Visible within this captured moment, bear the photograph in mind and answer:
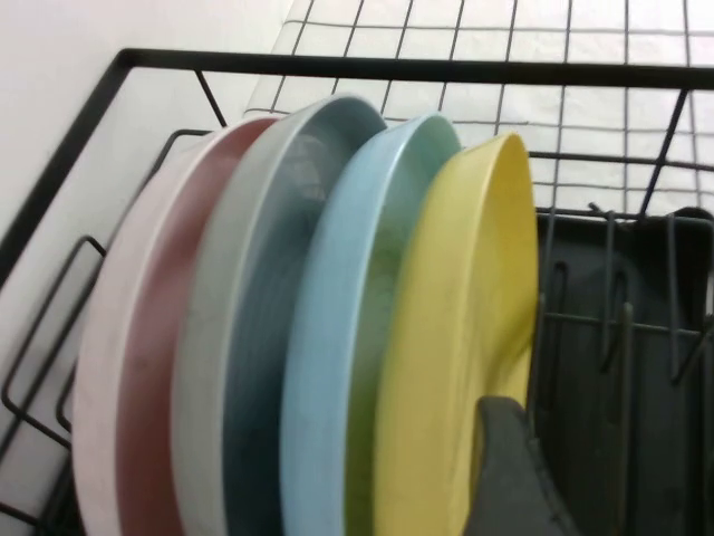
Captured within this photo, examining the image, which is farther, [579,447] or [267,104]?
[267,104]

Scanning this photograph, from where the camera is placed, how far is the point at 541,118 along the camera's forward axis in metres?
0.43

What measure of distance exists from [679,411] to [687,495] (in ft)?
0.13

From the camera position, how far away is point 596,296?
0.35m

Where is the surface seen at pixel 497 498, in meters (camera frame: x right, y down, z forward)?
(0.016, 0.027, 0.081)

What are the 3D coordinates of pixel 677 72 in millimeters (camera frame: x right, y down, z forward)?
(138, -88, 297)

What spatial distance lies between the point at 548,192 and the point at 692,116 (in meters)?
0.10

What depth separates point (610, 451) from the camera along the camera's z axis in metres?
0.31

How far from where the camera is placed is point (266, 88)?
0.48 metres

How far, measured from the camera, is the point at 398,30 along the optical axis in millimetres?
508

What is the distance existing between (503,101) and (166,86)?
0.699ft

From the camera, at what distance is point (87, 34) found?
321 mm

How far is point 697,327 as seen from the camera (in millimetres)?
337

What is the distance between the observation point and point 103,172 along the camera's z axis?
345 millimetres

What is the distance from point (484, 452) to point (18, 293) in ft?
0.89

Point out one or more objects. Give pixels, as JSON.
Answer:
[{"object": "light blue plate", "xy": [336, 357]}, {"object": "pink plate", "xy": [128, 369]}, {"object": "grey-blue plate", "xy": [240, 334]}, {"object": "yellow plate", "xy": [456, 334]}]

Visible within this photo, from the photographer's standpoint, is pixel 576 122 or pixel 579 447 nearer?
pixel 579 447

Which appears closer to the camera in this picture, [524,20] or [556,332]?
[556,332]
